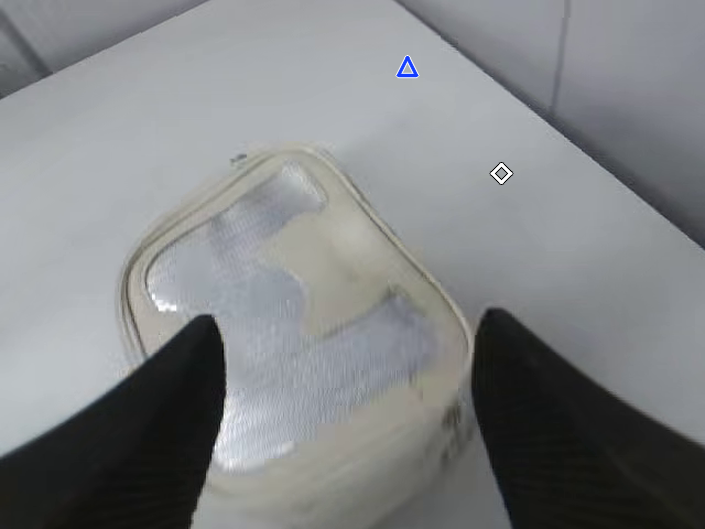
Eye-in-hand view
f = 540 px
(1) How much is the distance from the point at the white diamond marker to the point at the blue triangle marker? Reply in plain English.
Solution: The point at the white diamond marker and the point at the blue triangle marker sit about 6.0 in from each other.
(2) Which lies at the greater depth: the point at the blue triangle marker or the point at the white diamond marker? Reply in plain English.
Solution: Between the point at the blue triangle marker and the point at the white diamond marker, the object deeper in the scene is the point at the blue triangle marker.
